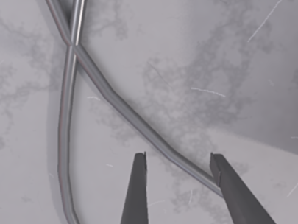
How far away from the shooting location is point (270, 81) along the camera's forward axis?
0.19 meters

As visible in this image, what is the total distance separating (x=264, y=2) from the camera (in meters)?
0.17

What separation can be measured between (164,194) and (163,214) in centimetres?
1.5

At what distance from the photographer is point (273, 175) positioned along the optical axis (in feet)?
0.68

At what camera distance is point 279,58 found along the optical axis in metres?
0.18

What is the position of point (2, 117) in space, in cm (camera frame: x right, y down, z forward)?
(-8.2, 0.3, 18.7)

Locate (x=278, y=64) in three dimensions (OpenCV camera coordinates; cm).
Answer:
(6.6, -2.4, 18.2)

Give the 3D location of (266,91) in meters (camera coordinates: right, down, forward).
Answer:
(0.062, -0.011, 0.188)

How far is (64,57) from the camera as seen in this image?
176 millimetres

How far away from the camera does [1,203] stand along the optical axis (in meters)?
0.21

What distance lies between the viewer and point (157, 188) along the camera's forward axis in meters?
0.21

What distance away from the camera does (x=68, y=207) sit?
20.3cm

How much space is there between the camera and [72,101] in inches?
7.12

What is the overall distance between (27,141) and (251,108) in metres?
0.13
